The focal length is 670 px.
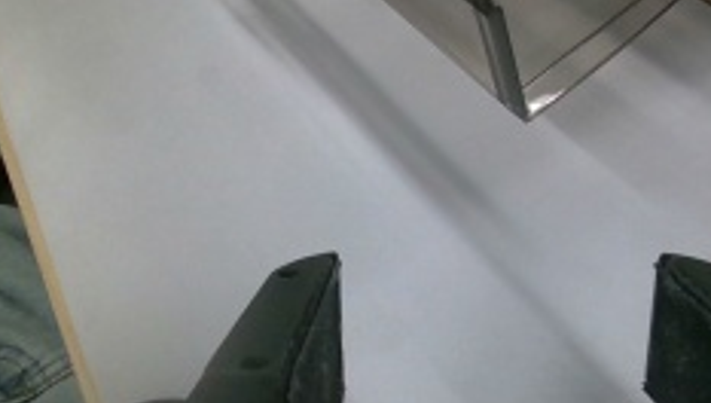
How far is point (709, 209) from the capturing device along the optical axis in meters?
0.140

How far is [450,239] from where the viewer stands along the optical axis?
156 millimetres

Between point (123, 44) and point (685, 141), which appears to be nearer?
point (685, 141)

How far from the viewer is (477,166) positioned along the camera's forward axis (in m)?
0.166

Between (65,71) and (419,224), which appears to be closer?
(419,224)

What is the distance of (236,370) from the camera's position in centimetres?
7.5

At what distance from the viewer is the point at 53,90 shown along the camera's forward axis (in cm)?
23.4

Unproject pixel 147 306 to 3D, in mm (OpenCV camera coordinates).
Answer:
(-52, 27, 173)

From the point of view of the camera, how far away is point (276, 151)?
18.9 centimetres

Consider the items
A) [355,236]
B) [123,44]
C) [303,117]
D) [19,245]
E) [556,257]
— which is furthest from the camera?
[19,245]

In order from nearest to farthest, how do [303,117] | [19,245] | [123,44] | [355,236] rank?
[355,236]
[303,117]
[123,44]
[19,245]

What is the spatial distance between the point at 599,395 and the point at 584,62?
2.61 inches

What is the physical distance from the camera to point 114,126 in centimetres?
21.5

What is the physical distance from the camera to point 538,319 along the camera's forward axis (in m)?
0.139

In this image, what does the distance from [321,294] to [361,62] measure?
0.117 meters

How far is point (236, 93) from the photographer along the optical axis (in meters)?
0.207

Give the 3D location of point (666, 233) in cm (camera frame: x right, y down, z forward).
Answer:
(6.9, 0.7, 14.0)

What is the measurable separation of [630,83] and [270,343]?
0.415 feet

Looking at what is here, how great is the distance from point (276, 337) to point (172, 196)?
0.388ft

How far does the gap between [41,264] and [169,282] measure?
4.3 centimetres

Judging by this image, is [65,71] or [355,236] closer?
[355,236]

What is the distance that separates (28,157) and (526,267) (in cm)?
15.9

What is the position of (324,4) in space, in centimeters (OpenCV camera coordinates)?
(-0.9, -6.1, 21.7)
